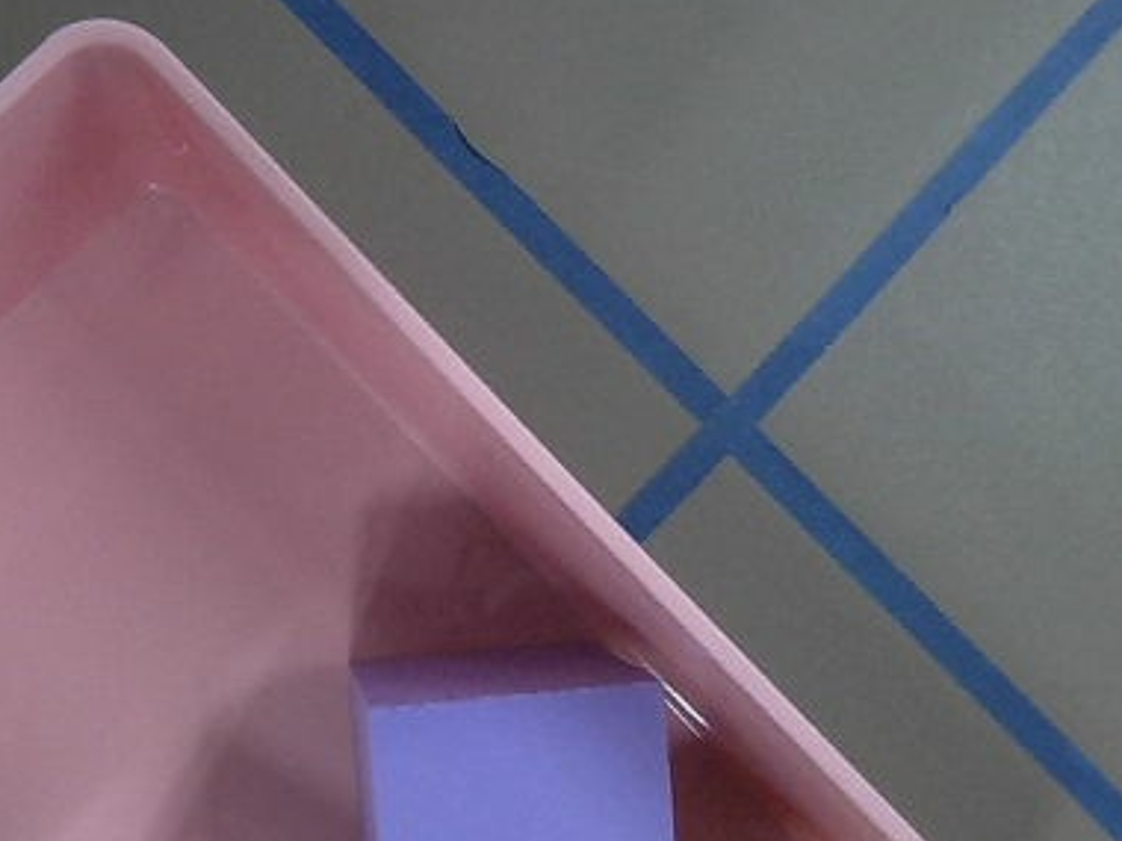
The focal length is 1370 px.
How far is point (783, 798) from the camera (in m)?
0.320
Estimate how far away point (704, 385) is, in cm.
34.9
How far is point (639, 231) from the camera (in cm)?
34.9
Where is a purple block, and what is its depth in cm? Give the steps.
Location: (515, 765)
Edge pixels: (370, 837), (667, 808)
Size in pixels = sqrt((667 - 370)**2 + (837 - 808)**2) = 298 px
Physical size ~ 6.3 cm
Depth = focal length * physical size / size in pixels = 1370 * 6.3 / 298 = 29.0 cm
